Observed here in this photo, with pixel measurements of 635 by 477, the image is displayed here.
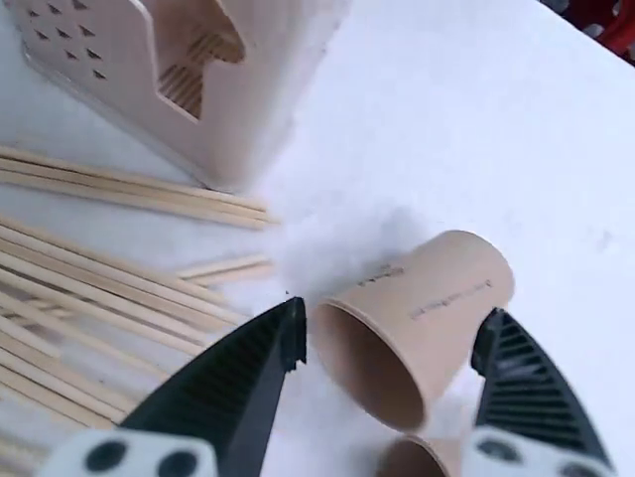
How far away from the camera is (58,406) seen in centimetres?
19.2

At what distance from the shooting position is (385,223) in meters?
0.269

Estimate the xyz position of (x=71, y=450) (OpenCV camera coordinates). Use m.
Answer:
(-0.041, 0.034, 0.072)

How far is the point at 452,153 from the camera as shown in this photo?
29.8cm

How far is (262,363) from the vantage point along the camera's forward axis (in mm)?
104

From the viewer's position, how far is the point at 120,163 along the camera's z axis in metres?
0.230

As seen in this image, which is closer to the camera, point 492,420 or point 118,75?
point 492,420

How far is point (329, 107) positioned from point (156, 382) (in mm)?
182

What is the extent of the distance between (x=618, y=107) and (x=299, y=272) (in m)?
0.304

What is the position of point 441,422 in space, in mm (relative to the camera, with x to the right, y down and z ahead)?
(63, 102, 251)

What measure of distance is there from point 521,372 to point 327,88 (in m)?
0.226

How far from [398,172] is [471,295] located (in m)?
0.108

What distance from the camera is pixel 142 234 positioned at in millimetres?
225

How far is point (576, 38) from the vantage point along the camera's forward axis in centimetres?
36.9

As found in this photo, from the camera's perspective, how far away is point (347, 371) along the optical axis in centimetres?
22.5

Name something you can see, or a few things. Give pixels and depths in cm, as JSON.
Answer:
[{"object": "brown paper cup", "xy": [428, 307], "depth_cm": 18.5}]

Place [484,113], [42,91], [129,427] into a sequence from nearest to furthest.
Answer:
1. [129,427]
2. [42,91]
3. [484,113]
